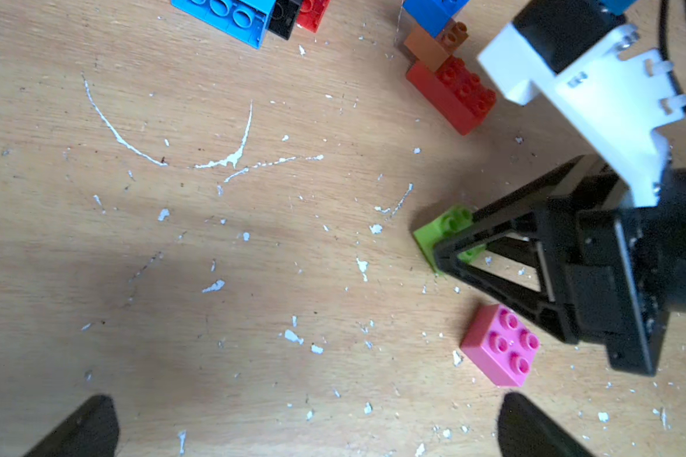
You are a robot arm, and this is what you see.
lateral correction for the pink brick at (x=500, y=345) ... right
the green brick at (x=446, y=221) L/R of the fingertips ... right
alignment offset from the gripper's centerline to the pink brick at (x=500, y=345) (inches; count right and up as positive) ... [4.6, -3.6]
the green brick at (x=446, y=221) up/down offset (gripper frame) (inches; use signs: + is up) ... -1.4
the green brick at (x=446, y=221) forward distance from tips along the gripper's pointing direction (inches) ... 5.7
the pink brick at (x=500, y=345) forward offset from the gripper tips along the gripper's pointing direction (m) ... 0.103
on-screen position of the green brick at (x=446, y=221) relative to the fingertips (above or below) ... above
